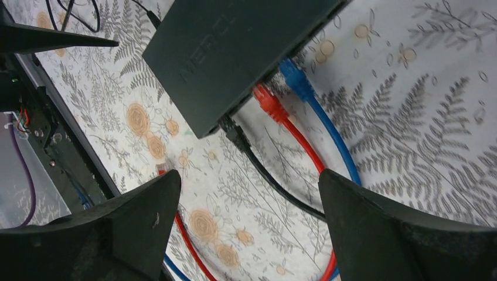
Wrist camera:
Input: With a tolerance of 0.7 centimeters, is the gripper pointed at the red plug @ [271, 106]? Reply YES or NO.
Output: NO
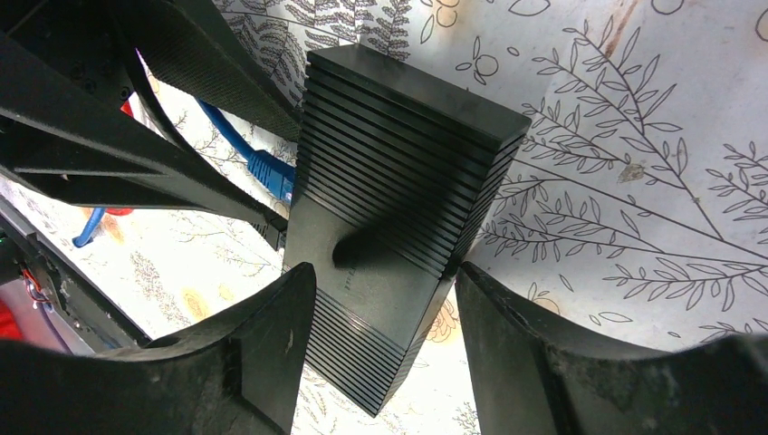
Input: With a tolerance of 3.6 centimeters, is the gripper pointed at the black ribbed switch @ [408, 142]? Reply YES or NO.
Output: NO
